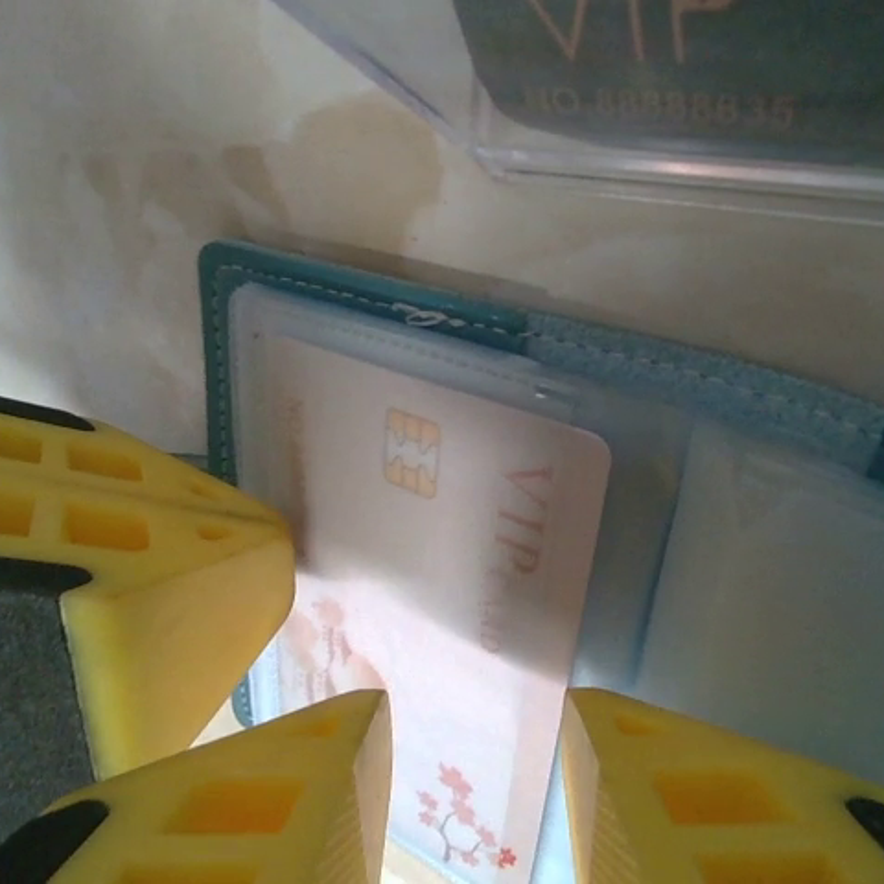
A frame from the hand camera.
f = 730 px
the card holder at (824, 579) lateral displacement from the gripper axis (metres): 0.038 right
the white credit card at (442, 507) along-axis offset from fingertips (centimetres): 1.7
